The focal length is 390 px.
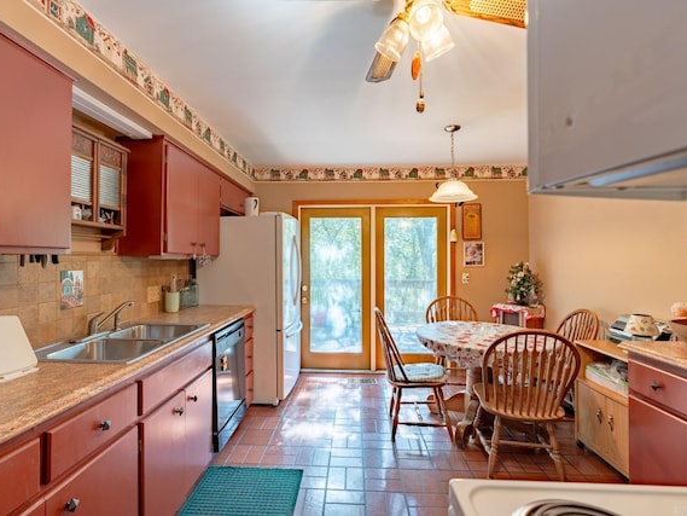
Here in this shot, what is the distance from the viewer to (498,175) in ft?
14.4

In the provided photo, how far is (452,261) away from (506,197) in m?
0.93

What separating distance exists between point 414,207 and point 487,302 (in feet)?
4.39

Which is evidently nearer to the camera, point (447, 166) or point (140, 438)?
point (140, 438)

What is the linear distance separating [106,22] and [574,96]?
2.01 m

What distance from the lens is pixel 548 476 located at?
2342 mm

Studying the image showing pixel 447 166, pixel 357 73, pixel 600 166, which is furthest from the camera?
pixel 447 166

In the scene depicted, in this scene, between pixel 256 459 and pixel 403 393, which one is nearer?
pixel 256 459

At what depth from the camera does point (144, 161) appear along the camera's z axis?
2.38 meters

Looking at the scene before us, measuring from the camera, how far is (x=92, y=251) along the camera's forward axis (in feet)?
7.24

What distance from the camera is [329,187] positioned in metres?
4.46

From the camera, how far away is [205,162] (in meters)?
3.01

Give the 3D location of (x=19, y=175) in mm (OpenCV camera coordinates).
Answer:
(-1105, -280, 1310)

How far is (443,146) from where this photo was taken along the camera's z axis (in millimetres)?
3652

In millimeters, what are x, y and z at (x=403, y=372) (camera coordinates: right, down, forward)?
(426, 813, 2784)

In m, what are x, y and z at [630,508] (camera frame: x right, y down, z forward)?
(0.54, 0.47, 0.75)

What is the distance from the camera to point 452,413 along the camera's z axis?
10.6 ft

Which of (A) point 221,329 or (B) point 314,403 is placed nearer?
(A) point 221,329

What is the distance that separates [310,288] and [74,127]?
296 centimetres

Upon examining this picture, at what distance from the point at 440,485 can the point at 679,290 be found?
1.93 metres

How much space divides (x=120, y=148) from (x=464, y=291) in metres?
3.57

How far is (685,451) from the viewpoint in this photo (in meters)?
1.71

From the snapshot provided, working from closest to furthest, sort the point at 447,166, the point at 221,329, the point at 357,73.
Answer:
the point at 357,73, the point at 221,329, the point at 447,166
